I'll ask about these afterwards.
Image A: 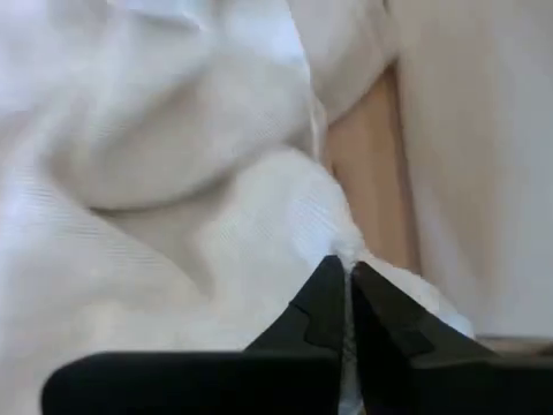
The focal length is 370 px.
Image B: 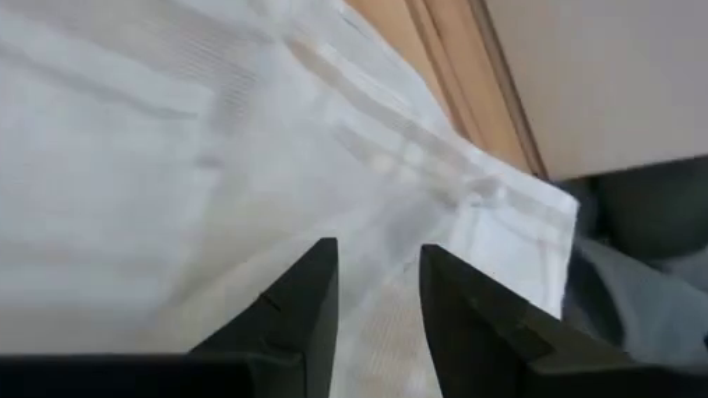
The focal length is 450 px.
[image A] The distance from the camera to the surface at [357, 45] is 10.6 inches.
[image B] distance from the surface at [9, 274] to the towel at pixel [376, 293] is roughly 4.5 inches
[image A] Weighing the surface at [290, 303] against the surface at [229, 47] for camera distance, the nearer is the surface at [290, 303].
